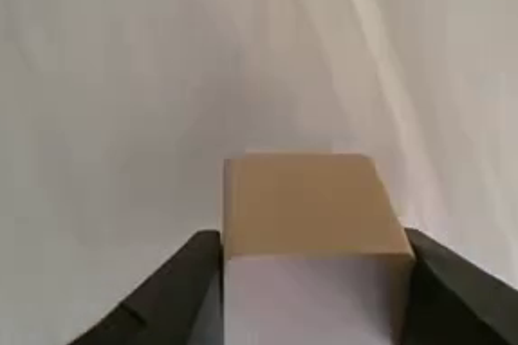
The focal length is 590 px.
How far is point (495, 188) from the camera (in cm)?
20.0
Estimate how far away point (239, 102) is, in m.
0.20
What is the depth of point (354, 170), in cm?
11.1
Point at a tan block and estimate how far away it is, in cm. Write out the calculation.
Location: (300, 210)
Edges: (224, 267), (412, 267)
Apparent size = 412 - 224 = 188 px
True size ≈ 2.9 cm
Depth = focal length · true size / apparent size = 590 · 2.9 / 188 = 9.1 cm
